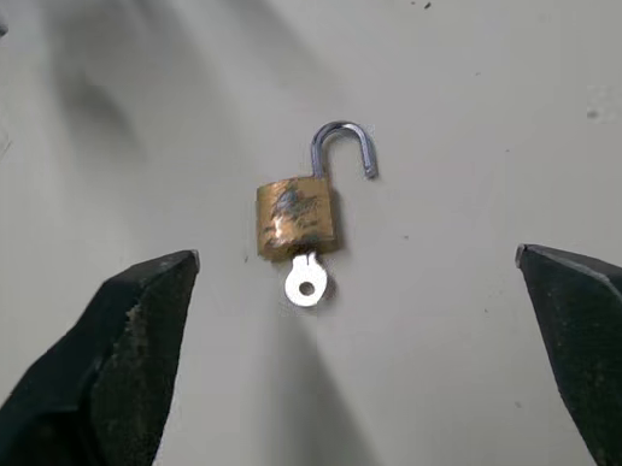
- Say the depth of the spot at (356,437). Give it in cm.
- 12.0 cm.
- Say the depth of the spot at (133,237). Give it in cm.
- 15.3 cm.
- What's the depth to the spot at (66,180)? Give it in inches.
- 6.8 in.
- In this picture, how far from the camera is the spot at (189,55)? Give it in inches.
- 7.6 in.
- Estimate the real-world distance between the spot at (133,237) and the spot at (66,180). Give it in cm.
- 4.4 cm.
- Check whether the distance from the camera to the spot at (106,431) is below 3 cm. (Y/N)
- N.
